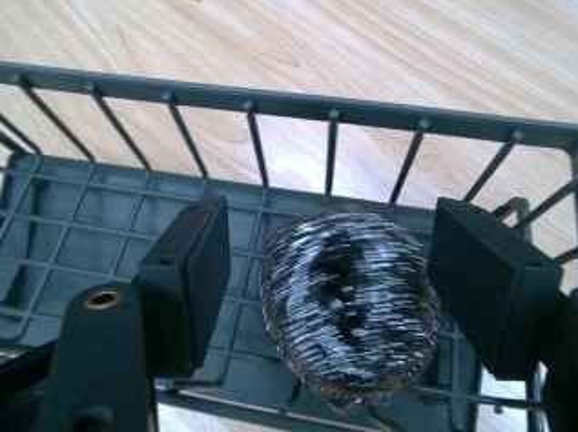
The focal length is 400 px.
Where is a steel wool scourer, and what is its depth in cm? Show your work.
Position in the image: (352, 303)
Edge pixels: (269, 335), (427, 282)
Span in the image = √((427 − 269)² + (335 − 282)²) = 167 px
Physical span ≈ 4.3 cm
Distance from the camera = focal length × physical span ÷ span in the image = 400 × 4.3 ÷ 167 = 10.3 cm
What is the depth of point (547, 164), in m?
0.22
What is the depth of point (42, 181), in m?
0.19
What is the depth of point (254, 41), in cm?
27.1
